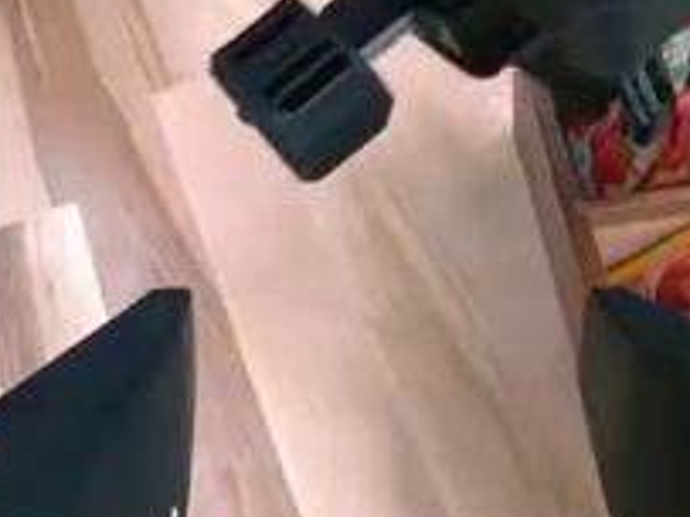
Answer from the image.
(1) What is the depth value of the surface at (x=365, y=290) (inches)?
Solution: approx. 16.4 inches
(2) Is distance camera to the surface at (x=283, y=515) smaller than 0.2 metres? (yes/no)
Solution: no
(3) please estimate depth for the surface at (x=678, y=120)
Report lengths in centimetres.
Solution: approx. 38.0 centimetres
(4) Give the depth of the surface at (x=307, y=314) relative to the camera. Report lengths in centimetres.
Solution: approx. 41.3 centimetres
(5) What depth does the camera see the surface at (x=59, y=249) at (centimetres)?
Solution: approx. 44.6 centimetres
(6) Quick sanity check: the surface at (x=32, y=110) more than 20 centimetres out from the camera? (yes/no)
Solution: yes
